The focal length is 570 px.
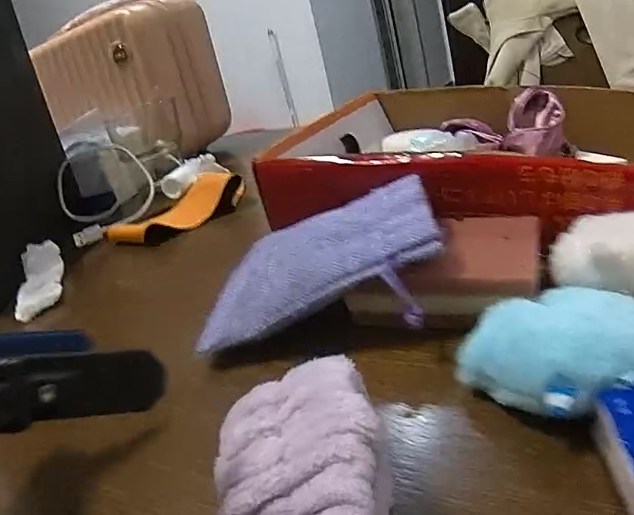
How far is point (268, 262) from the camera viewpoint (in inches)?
12.19

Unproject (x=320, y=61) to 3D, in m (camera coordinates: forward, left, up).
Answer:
(2.855, -0.013, 1.026)

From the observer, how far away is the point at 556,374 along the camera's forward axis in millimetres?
198

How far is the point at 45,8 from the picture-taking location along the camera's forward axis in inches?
131.46

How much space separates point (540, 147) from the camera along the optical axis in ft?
1.439

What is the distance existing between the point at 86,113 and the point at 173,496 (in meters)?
0.617

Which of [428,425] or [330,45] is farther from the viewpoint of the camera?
[330,45]

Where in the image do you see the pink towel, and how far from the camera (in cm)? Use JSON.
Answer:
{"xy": [301, 470], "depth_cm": 13.9}

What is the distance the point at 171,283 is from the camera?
42.0cm

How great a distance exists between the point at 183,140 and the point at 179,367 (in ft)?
1.518

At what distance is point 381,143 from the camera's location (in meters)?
0.545

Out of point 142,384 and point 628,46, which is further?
point 628,46

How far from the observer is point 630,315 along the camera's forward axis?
21.1 centimetres

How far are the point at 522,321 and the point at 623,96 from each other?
344mm

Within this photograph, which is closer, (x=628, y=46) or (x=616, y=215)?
(x=616, y=215)

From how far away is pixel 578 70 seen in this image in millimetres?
1046

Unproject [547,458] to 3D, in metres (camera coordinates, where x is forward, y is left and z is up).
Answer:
(0.198, -0.089, -0.073)

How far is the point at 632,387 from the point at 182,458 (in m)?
0.193
